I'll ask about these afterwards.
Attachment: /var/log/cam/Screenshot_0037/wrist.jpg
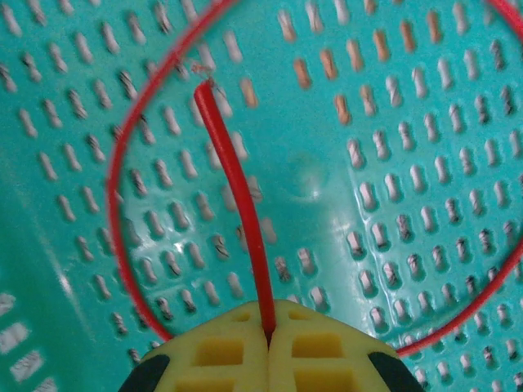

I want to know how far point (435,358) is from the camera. 12.1cm
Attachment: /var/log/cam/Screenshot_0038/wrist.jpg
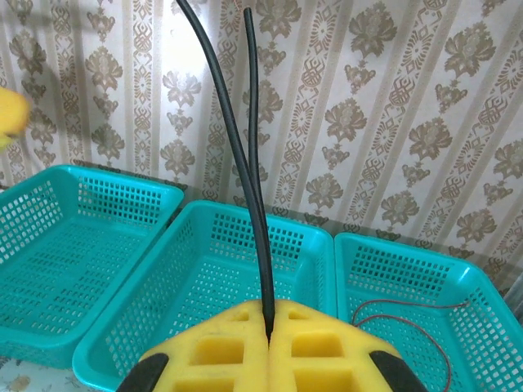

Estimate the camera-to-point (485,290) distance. 51.1cm
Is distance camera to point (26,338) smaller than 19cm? no
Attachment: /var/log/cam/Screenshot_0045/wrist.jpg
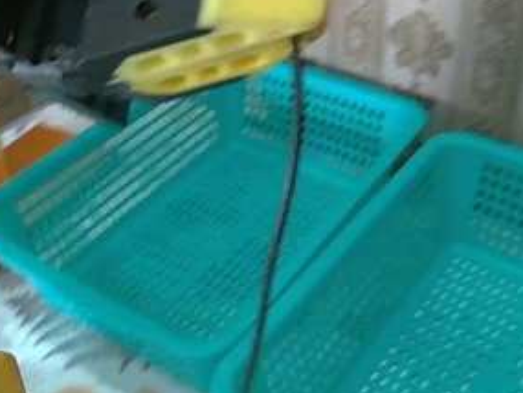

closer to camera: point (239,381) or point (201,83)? point (201,83)
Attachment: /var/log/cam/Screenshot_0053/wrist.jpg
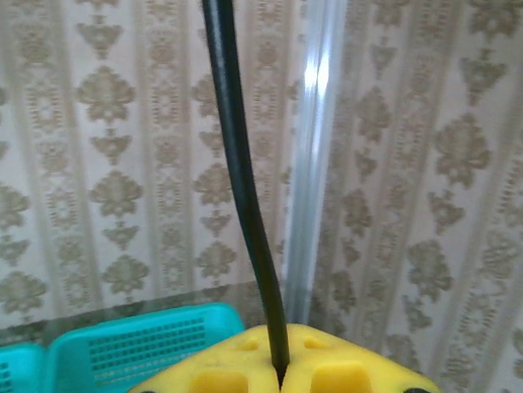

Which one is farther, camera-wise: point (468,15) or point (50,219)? point (50,219)
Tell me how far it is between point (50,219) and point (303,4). 44.7cm
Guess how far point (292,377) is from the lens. 6.8cm
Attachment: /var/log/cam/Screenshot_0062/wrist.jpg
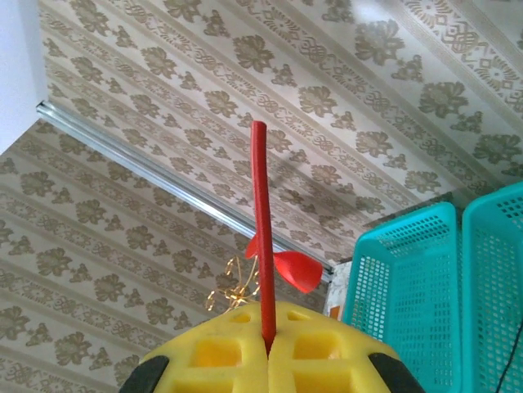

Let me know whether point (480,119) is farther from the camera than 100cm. no
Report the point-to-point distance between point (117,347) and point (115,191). 38.4cm
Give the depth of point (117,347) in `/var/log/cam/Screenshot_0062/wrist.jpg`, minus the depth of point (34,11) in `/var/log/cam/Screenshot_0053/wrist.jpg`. 29.2cm
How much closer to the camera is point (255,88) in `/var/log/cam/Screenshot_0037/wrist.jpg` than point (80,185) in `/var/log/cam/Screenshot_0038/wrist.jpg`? 51.5cm
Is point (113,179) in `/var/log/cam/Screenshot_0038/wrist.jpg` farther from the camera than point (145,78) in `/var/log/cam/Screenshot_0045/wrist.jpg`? yes
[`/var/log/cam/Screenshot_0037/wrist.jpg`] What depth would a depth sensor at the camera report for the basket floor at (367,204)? 11.0cm
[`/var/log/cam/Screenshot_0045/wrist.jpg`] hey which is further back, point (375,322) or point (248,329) point (375,322)
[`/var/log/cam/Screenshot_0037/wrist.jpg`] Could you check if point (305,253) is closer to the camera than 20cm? yes
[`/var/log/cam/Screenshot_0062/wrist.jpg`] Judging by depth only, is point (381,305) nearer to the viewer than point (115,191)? yes
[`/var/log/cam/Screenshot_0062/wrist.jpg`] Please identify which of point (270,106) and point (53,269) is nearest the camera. point (270,106)
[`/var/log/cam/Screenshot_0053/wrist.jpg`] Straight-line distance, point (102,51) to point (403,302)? 46.9cm
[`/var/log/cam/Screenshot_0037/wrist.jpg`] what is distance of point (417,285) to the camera 11.6cm
